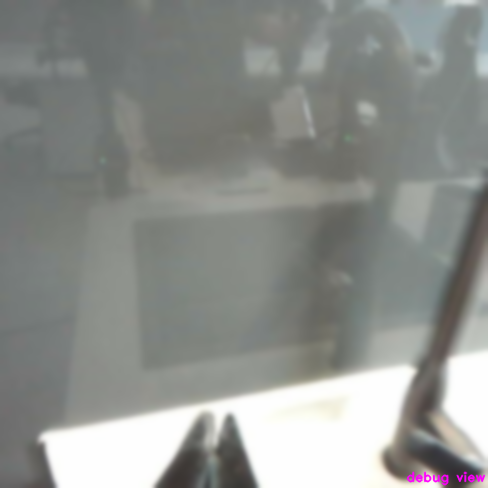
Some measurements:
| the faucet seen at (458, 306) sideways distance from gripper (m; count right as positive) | 0.148 |
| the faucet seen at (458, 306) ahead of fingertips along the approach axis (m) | 0.208 |
